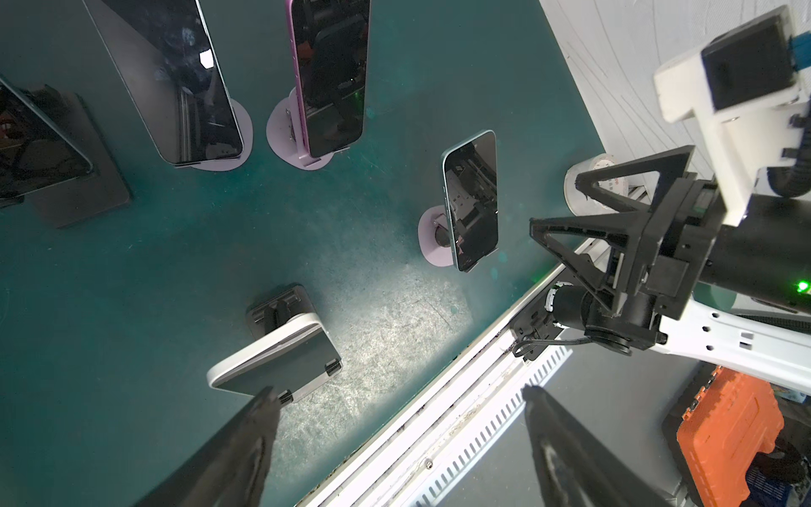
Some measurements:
Query: Is the black stand at pixel (281, 302) less or more of a hazard to an arm working on the right side of the view than to one on the left?
Result: less
Query: One statement says the black stand at pixel (281, 302) is right of the image centre; another says it is left. Which should be accepted, the second or the first?
Result: the second
Query: Which side of the frame should the arm head for if it wants to avoid the white-edged phone at pixel (277, 355): right or left?
Result: right
